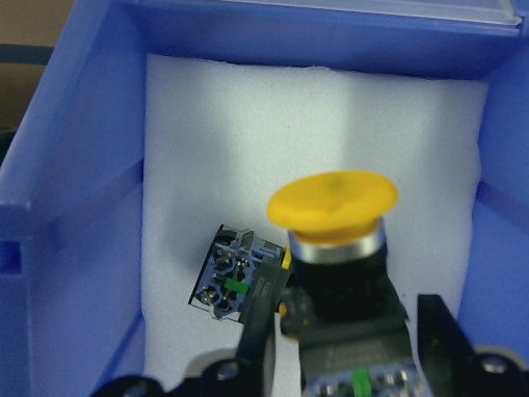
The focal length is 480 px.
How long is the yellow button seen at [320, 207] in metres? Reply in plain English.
From one end to the other, the yellow button seen at [320, 207] is roughly 0.042m.
